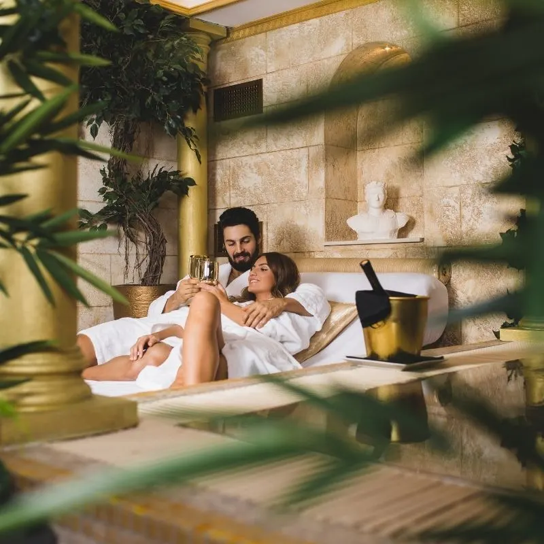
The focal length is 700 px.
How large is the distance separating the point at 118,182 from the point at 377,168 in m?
2.01

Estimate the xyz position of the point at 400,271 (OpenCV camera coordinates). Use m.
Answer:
(0.84, 0.00, 4.57)

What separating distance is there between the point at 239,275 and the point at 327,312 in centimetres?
114

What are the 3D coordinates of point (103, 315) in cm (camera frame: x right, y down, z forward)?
(-136, 35, 560)

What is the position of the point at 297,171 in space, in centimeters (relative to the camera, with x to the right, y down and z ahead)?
(20, -79, 548)

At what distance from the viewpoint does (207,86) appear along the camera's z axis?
6066 millimetres

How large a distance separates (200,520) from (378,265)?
4.26 meters

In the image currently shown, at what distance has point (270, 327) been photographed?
348cm

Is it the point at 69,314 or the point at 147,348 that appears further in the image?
the point at 147,348

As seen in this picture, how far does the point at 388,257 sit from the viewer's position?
16.0 ft

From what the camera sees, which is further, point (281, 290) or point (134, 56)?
point (134, 56)

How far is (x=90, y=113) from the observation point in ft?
1.98

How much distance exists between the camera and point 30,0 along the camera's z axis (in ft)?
2.59

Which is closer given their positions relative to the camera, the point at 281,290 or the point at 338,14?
the point at 281,290

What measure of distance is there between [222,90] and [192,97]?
41 cm

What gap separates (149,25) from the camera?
5422mm

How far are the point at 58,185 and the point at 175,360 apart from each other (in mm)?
1978

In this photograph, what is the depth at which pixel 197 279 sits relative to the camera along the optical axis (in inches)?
135

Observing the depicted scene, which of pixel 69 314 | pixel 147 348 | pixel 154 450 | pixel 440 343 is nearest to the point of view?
pixel 154 450

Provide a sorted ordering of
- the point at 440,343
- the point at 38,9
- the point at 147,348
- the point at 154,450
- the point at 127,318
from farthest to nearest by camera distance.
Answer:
1. the point at 440,343
2. the point at 127,318
3. the point at 147,348
4. the point at 154,450
5. the point at 38,9

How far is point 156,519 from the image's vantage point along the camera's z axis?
631mm

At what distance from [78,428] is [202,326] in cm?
171

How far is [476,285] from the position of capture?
471 centimetres
